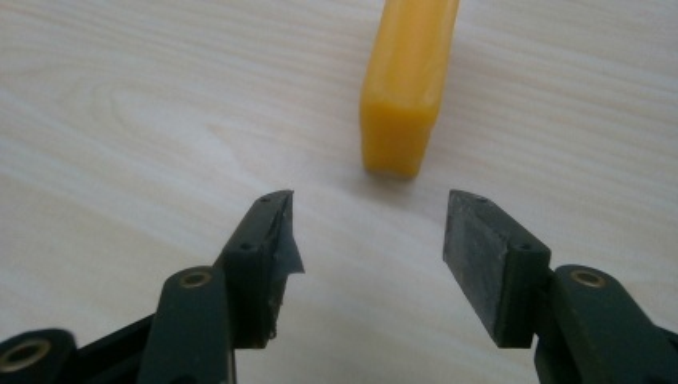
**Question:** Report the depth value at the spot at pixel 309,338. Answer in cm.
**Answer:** 16.5 cm

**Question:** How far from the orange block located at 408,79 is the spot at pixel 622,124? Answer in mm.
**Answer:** 137 mm

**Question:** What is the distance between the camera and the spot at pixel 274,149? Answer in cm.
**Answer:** 19.4 cm

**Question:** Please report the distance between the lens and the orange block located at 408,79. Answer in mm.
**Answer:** 136 mm

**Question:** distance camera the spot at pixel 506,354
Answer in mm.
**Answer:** 158 mm

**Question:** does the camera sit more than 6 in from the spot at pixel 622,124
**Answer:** yes

